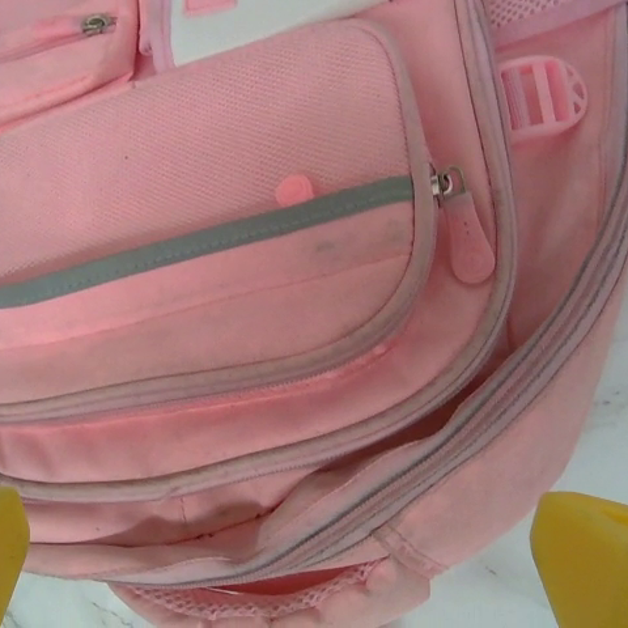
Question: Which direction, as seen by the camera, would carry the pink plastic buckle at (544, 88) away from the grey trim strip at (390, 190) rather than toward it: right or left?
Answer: right

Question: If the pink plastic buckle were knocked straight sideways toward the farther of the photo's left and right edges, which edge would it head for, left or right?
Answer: left

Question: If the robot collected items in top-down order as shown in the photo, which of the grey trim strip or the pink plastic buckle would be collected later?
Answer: the grey trim strip

